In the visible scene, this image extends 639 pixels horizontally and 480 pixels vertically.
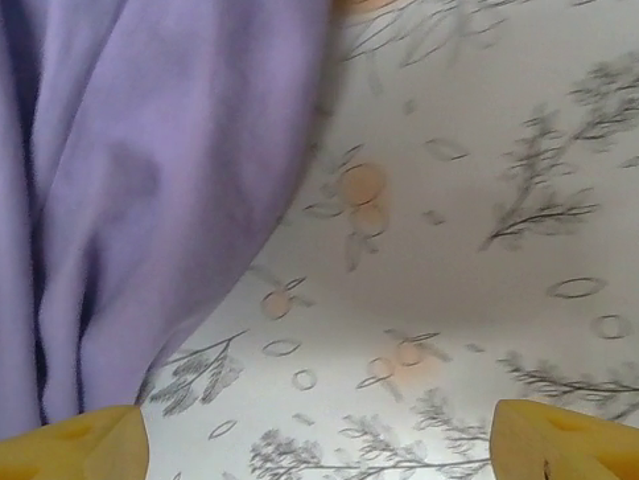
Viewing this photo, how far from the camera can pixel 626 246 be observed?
0.12 meters

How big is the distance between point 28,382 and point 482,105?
0.529 ft

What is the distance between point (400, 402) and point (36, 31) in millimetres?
162

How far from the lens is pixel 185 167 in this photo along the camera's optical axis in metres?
0.14

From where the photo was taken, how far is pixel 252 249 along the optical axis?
0.15 m

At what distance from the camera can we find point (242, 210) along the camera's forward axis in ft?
0.48

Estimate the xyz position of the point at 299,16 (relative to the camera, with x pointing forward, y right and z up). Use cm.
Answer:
(13.3, -0.5, 5.8)

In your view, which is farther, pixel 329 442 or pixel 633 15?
pixel 329 442

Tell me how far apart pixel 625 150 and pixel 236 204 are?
97mm

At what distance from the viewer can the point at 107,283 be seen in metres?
0.16

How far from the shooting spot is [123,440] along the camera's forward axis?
0.09 m

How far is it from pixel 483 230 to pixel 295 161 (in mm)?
53

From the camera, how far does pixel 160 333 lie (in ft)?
0.50

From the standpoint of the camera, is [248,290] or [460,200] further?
[248,290]

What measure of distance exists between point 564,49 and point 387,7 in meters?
0.05

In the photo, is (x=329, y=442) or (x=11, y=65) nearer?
(x=329, y=442)

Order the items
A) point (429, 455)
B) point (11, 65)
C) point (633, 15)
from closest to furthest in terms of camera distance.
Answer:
point (633, 15), point (429, 455), point (11, 65)

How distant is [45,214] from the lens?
0.539 ft

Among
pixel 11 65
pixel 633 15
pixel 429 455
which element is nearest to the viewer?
pixel 633 15

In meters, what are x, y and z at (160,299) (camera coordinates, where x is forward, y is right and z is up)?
(0.149, -0.046, -0.017)

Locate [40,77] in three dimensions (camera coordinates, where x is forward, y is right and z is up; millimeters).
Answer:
(161, -89, 52)

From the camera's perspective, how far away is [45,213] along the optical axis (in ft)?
0.54

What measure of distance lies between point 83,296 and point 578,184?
0.14 metres
